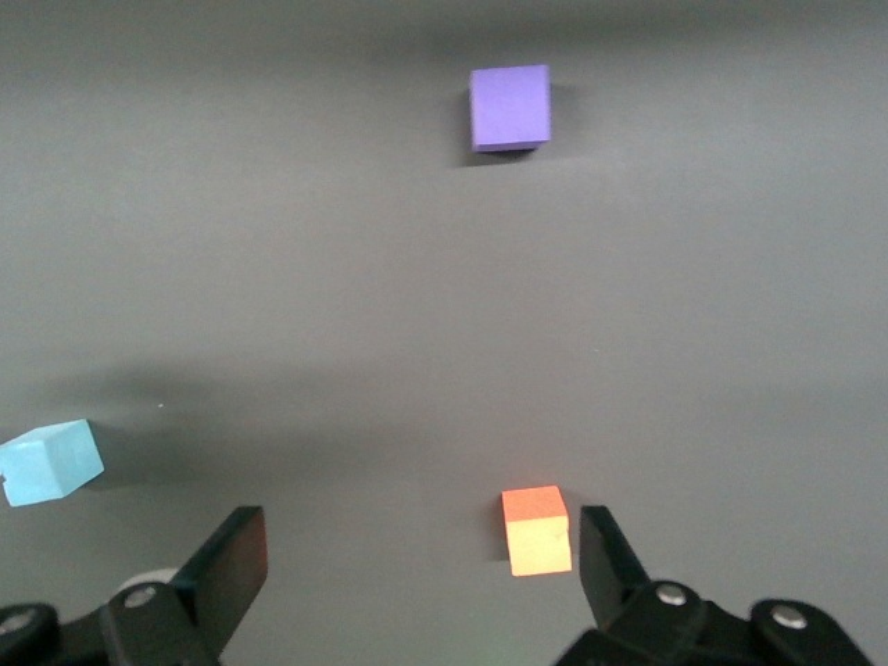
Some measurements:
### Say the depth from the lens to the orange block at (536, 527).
21.1 inches.

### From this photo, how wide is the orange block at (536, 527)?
2.5 inches.

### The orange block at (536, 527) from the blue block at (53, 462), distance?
19.1 inches.

